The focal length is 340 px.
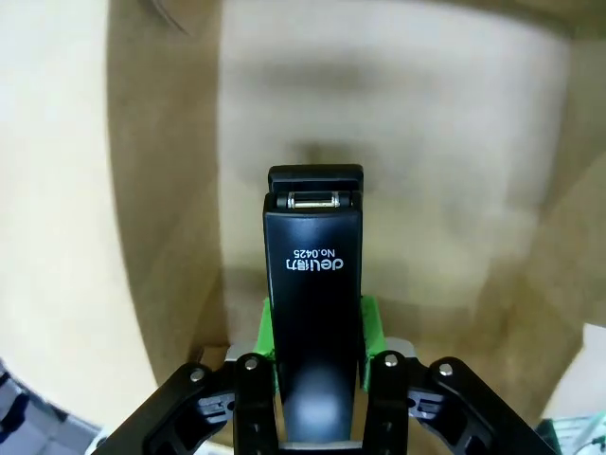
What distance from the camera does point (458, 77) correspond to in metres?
0.143

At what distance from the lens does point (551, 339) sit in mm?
128

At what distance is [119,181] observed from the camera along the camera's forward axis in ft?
0.355

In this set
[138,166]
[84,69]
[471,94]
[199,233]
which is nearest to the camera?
[84,69]

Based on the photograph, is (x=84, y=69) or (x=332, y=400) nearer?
(x=84, y=69)

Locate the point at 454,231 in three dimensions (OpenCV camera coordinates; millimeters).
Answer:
(82, -2, 175)

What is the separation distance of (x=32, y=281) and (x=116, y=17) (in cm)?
12.9

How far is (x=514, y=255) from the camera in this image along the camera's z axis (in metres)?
0.173

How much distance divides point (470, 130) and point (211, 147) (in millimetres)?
132

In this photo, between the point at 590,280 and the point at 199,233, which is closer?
the point at 590,280

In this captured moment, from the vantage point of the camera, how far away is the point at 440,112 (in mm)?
152

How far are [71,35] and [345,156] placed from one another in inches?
5.32

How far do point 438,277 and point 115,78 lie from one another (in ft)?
0.608

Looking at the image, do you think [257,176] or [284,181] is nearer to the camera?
[284,181]

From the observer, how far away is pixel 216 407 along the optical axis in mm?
95

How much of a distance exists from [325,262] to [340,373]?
0.143 feet

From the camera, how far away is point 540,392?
0.409 ft

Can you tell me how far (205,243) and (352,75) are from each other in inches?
4.55

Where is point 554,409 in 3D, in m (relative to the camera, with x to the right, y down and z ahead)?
(0.120, 0.083, 0.117)

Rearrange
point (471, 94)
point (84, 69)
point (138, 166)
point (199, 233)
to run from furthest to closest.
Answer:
point (199, 233) > point (471, 94) > point (138, 166) > point (84, 69)

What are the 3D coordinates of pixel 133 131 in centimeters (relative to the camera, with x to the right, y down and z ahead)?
(-6.1, -3.7, 11.0)

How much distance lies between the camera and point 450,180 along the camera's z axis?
0.165 meters

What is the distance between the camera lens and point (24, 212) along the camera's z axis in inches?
4.67
